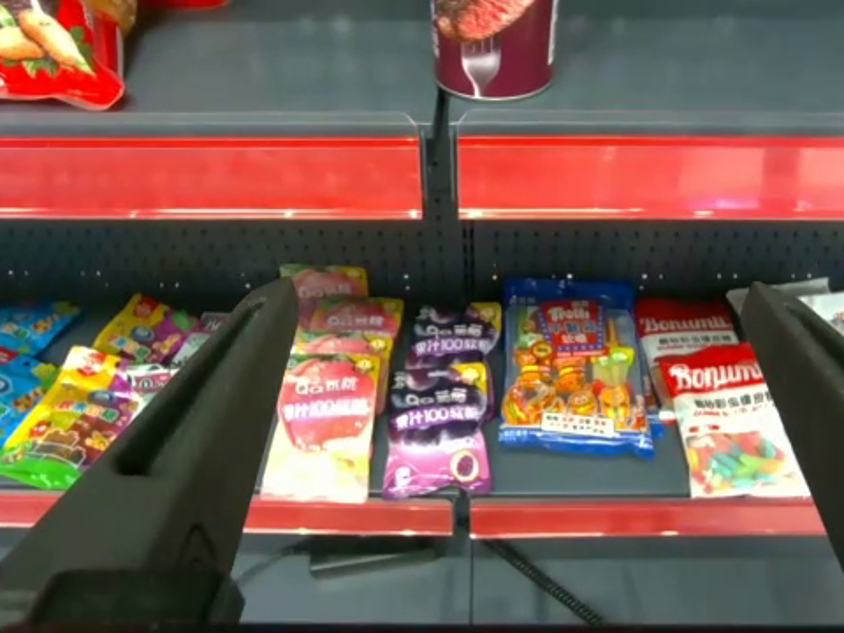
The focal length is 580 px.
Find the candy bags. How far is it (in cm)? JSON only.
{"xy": [570, 359], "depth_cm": 65.7}
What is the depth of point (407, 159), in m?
0.280
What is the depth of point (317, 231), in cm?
70.6
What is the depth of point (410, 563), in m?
0.925
